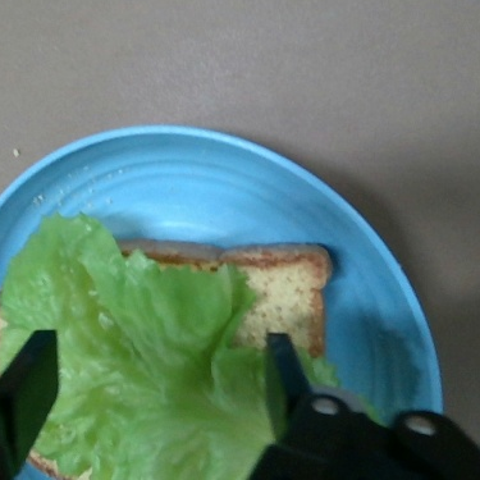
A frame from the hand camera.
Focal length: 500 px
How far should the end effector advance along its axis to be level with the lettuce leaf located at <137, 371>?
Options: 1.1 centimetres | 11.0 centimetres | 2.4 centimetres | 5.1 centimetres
1.1 centimetres
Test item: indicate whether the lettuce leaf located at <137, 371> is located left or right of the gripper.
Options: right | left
left
